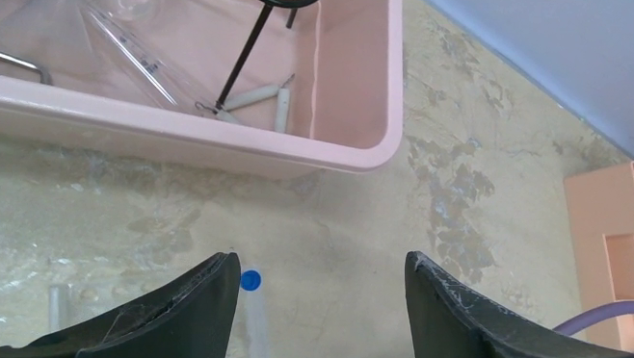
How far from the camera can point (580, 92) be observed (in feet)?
1.880

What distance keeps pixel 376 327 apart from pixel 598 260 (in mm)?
315

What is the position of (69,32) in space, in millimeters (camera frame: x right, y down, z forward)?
(-175, -104, 306)

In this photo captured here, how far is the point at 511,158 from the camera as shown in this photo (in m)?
0.505

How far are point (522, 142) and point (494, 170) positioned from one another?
0.072m

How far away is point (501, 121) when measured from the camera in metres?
0.512

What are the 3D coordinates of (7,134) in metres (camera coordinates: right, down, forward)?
(-0.208, -0.030, 0.290)

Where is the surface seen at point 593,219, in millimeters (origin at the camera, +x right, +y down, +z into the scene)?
(348, 51, 497)

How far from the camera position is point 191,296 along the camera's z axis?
0.331 feet

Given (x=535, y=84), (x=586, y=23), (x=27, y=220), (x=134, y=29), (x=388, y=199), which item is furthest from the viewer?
(x=535, y=84)

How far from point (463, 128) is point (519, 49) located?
163mm

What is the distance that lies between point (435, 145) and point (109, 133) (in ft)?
1.080

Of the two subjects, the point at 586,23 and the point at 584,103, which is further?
the point at 584,103

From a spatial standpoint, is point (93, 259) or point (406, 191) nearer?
point (93, 259)

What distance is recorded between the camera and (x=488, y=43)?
1.751ft

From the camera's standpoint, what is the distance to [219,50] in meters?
0.376

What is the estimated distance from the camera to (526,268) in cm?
47.4

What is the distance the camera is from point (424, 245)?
1.379ft

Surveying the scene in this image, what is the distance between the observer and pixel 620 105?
567mm

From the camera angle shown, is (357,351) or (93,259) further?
(357,351)

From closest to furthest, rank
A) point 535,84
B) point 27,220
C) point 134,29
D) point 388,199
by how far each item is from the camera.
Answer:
point 27,220 → point 134,29 → point 388,199 → point 535,84

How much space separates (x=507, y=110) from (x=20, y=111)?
0.506 metres

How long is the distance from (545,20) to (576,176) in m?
0.203
